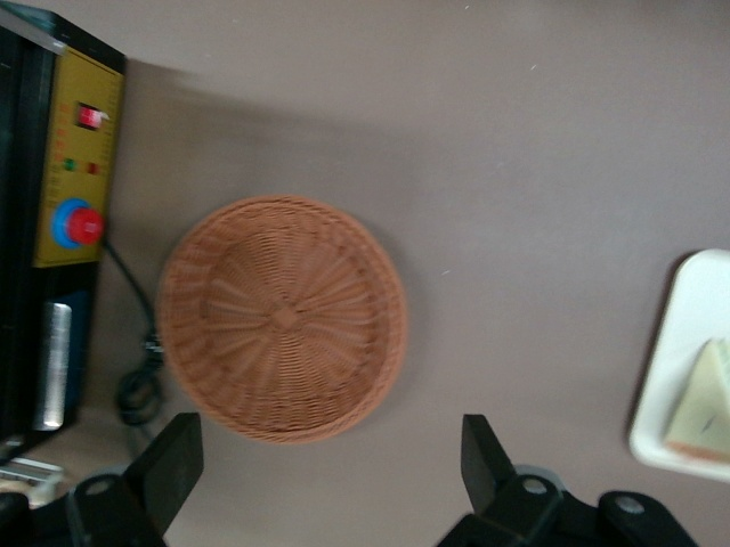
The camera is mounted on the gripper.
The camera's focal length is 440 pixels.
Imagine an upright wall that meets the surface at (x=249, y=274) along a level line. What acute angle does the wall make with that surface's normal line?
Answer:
1 deg
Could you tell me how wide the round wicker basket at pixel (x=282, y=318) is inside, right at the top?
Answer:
10.8 inches
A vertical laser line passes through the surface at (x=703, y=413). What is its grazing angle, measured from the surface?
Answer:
88 deg
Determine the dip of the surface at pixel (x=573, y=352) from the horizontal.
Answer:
0 deg
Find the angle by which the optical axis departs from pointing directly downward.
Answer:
8 deg
